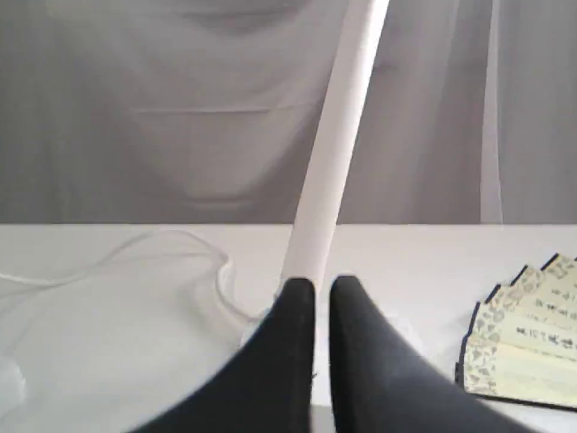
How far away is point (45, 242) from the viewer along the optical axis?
680mm

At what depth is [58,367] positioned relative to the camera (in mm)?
462

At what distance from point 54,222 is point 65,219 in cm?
3.0

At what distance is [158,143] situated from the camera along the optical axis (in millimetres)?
1453

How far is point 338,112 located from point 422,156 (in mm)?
1091

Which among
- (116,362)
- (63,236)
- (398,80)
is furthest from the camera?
(398,80)

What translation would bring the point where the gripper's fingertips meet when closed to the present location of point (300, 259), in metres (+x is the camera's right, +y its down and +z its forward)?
(0.001, 0.010, 0.287)

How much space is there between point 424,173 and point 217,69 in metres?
0.602

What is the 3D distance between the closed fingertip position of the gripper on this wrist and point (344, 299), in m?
0.021

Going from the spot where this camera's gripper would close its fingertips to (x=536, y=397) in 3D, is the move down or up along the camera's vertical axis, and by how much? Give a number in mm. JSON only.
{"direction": "down", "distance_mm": 113}

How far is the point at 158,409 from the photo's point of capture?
41.5cm

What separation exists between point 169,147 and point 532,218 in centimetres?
98.0

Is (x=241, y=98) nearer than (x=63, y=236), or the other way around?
(x=63, y=236)

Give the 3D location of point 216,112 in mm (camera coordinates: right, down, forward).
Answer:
(-190, -274, 1418)

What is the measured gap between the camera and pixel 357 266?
60.5 centimetres

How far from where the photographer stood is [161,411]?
41.3 centimetres

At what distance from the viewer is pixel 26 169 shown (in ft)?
4.880

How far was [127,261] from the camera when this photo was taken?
628 millimetres

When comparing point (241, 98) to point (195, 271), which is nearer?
point (195, 271)

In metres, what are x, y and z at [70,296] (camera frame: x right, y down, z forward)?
(-0.217, 0.079, 0.561)

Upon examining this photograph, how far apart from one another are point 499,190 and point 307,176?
1.148 meters

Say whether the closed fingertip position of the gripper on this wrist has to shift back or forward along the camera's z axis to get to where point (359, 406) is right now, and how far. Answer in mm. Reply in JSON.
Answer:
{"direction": "back", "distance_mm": 55}

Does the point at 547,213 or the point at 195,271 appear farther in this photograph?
the point at 547,213

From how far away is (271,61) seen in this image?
4.489 ft

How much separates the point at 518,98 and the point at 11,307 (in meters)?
1.215

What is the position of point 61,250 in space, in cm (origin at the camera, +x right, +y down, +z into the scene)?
(-26.7, 3.9, 65.8)

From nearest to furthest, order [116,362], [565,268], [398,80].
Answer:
[116,362]
[565,268]
[398,80]
